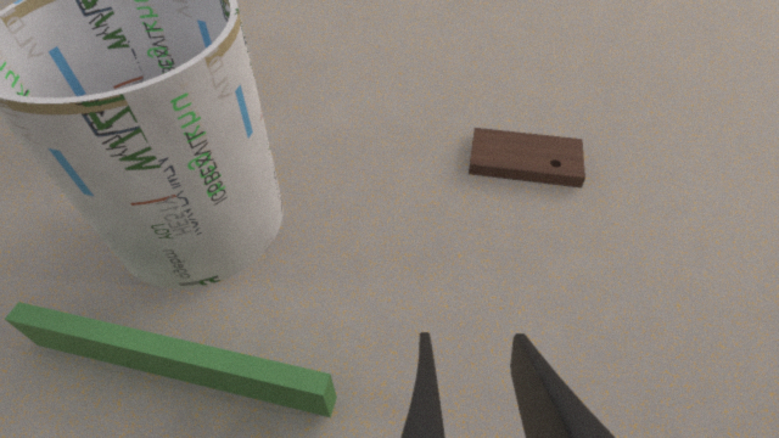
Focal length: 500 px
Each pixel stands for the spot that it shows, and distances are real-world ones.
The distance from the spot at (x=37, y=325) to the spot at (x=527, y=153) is 259 millimeters.
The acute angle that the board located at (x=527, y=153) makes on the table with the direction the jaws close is 10 degrees.
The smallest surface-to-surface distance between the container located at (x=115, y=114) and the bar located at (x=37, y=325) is 32 millimeters.
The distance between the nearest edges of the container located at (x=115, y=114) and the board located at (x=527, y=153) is 110 millimeters.
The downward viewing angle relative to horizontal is 50 degrees.
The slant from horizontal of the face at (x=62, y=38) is 88 degrees.
